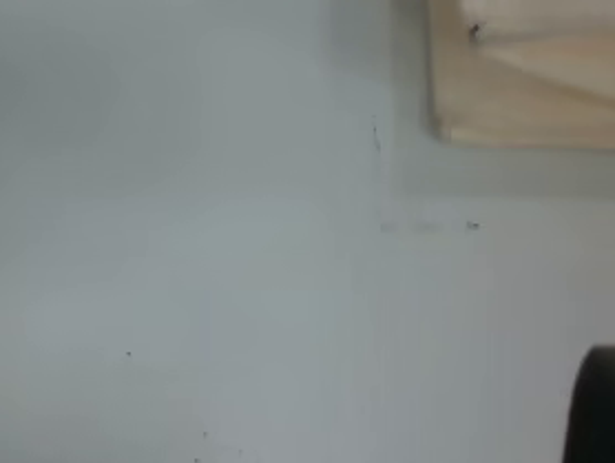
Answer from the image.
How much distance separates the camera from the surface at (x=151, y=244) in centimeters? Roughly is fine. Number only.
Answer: 38
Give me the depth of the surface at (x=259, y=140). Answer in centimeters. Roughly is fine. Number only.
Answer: 40
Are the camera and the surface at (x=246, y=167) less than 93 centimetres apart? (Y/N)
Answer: Y.
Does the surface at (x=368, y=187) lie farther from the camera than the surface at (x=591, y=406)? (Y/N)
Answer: Y.
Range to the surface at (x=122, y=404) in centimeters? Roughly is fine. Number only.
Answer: 36
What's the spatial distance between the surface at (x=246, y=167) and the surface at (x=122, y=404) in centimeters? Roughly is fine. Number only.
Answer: 8
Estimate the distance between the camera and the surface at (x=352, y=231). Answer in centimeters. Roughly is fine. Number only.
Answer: 39
